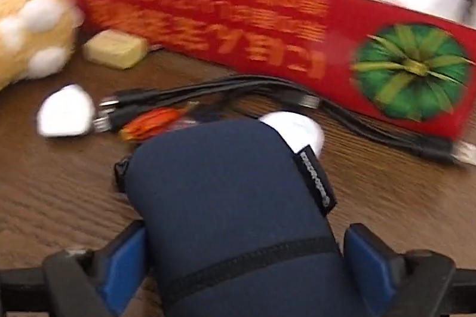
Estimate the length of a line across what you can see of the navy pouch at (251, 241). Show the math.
Physical size ≈ 5.4 cm
Opposite edges: (152, 270), (327, 220)
Apparent size = sqrt((327 - 152)^2 + (270 - 220)^2) = 182 px
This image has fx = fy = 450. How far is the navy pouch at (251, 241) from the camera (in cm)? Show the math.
Depth = focal length * physical size / apparent size = 450 * 5.4 / 182 = 13.4 cm
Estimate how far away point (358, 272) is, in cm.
11.3
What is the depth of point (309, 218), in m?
0.126
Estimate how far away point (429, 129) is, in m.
0.226
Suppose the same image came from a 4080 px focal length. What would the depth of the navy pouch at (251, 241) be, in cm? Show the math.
Depth = focal length * physical size / apparent size = 4080 * 5.4 / 182 = 121.1 cm
